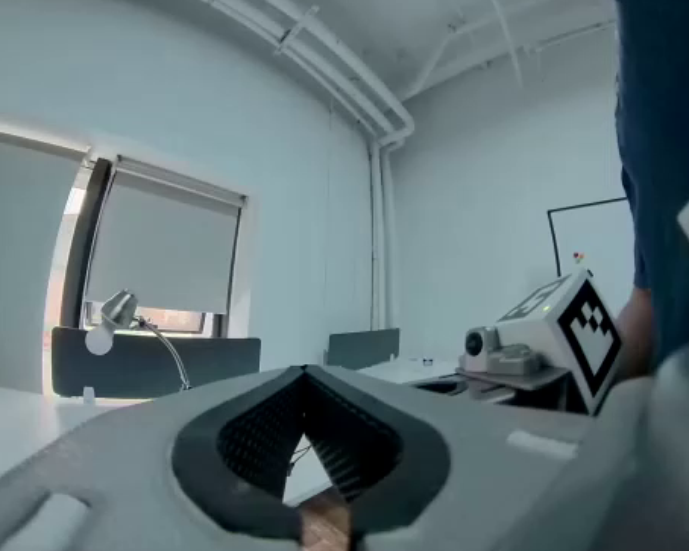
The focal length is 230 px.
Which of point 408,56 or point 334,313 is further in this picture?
point 408,56

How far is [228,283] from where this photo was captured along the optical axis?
3.705 ft

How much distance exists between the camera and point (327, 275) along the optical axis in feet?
4.80

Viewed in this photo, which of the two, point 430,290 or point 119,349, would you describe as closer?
point 119,349

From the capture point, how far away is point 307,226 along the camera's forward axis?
4.499ft

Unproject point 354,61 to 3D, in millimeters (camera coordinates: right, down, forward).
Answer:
(127, -1532, 1262)

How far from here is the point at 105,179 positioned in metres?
0.66

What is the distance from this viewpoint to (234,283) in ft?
3.75

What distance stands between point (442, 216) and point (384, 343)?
3.696 feet

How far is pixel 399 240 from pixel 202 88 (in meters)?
1.85

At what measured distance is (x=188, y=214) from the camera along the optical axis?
97.0 centimetres

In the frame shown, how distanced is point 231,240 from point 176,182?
427 mm

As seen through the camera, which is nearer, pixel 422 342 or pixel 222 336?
pixel 222 336

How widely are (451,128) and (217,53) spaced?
199.5 cm

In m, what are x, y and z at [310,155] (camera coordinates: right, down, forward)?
(-0.223, -0.839, 1.453)

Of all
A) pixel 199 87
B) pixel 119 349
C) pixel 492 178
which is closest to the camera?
pixel 119 349

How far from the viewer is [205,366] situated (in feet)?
2.52

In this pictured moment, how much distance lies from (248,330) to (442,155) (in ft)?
6.83

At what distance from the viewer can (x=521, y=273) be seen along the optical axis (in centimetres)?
144.9

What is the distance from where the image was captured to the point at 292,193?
1.30 m

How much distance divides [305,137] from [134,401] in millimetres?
1759

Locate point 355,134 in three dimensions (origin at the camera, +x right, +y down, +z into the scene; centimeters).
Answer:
(14.1, -134.6, 196.6)

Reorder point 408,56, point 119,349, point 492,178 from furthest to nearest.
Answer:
1. point 408,56
2. point 492,178
3. point 119,349
